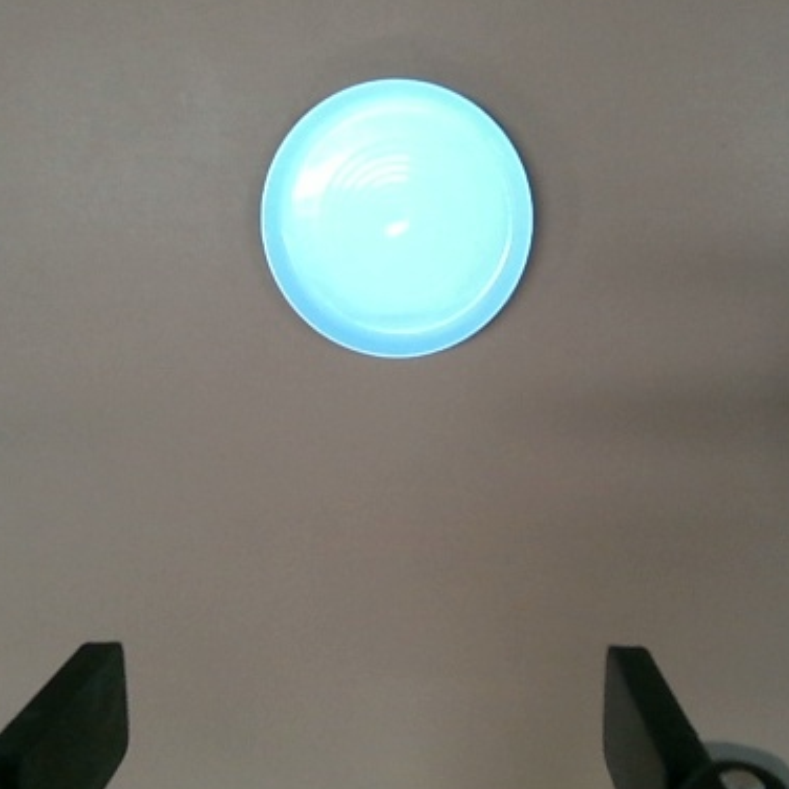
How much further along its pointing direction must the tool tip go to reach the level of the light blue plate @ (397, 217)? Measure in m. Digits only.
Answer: 0.415
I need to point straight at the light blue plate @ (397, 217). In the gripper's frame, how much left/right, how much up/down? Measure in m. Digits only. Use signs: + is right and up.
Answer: (-0.003, 0.143)
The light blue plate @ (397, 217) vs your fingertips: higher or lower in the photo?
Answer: higher
